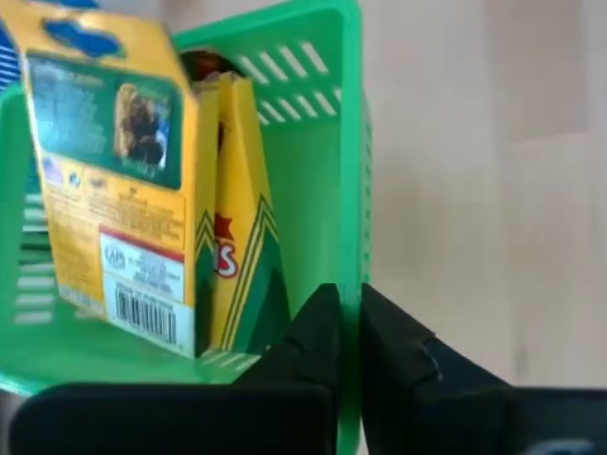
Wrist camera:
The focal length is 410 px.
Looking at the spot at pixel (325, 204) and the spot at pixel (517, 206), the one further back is the spot at pixel (517, 206).
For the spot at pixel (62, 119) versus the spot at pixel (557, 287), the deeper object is the spot at pixel (557, 287).
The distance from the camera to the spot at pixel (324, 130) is 15.0 centimeters.
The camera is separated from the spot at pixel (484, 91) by 23.3 centimeters.
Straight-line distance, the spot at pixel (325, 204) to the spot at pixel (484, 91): 14.4 centimeters.
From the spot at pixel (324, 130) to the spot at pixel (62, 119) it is 8.9 centimeters.
